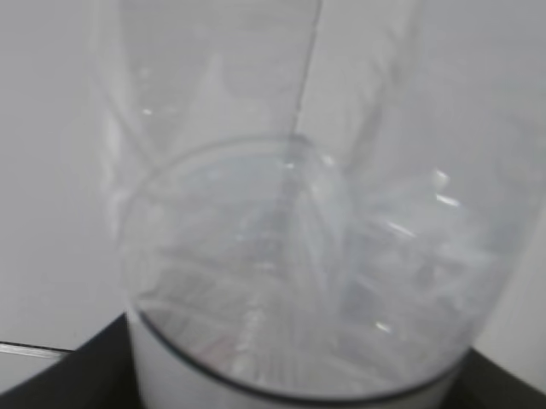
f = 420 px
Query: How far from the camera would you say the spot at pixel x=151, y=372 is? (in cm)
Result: roughly 7.6 cm
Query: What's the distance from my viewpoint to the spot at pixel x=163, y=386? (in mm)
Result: roughly 83 mm
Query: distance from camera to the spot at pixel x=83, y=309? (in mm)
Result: roughly 293 mm
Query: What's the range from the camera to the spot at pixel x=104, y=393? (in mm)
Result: roughly 68 mm
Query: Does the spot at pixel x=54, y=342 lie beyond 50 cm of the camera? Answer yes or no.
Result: no
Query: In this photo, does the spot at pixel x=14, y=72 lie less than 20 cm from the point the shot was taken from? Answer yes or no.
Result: no
